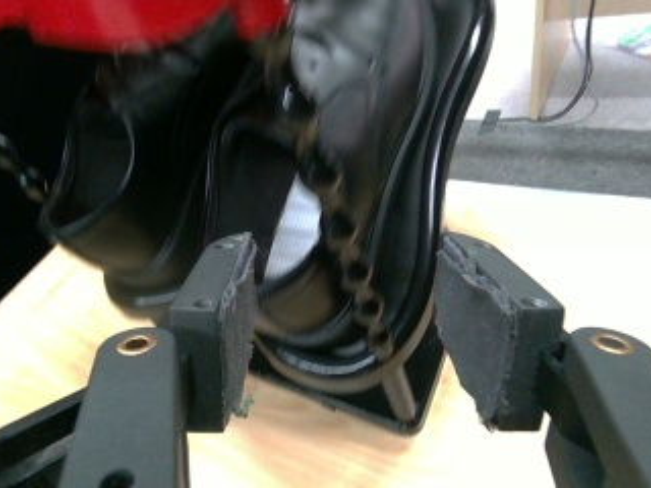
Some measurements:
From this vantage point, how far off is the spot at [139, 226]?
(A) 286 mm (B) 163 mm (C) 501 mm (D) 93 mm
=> (A)
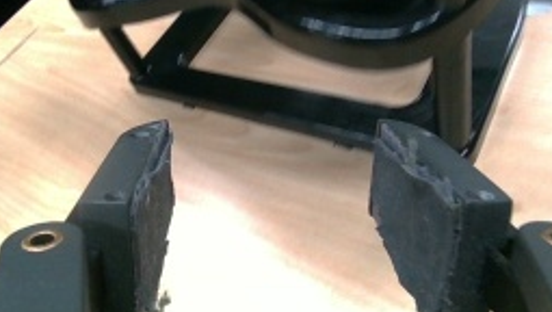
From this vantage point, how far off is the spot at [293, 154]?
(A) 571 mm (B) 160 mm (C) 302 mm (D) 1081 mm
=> (C)
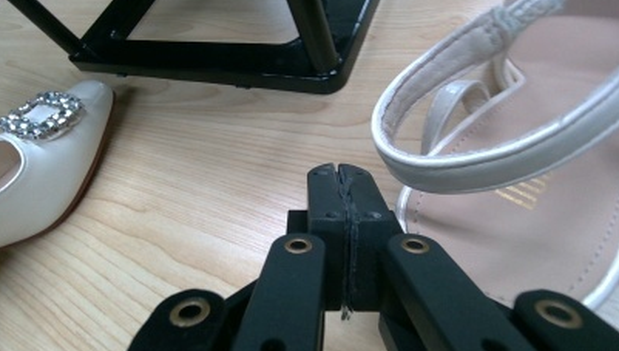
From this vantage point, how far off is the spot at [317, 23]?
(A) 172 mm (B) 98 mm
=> (A)
